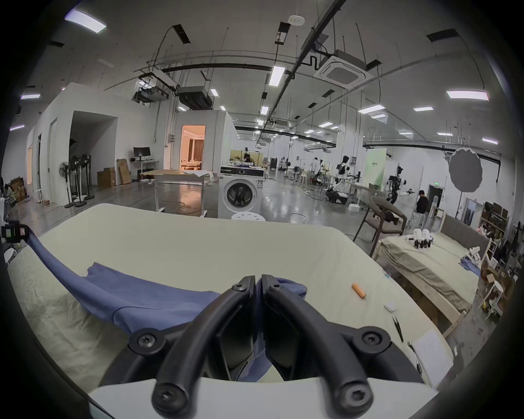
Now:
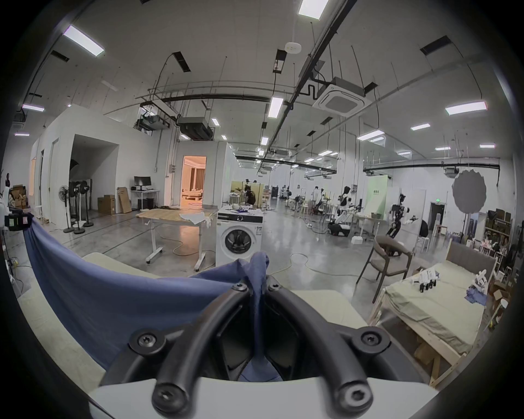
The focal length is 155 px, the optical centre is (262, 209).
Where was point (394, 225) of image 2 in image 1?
[390, 195]
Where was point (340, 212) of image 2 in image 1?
[338, 180]
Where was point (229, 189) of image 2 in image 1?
[229, 158]
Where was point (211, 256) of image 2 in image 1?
[212, 213]
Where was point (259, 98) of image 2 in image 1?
[261, 67]
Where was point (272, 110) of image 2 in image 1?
[273, 79]
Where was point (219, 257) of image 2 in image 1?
[221, 211]
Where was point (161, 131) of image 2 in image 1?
[159, 102]
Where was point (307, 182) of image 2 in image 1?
[307, 154]
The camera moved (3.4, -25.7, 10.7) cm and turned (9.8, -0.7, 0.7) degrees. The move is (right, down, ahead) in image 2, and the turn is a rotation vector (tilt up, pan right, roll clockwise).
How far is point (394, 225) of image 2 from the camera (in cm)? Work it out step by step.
Same point in image 1: (390, 195)
Lens distortion: too large to triangulate
Depth by eye: about 296.7 cm
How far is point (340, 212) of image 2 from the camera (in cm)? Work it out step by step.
Same point in image 1: (338, 180)
Lens distortion: too large to triangulate
Depth by eye: about 458.4 cm
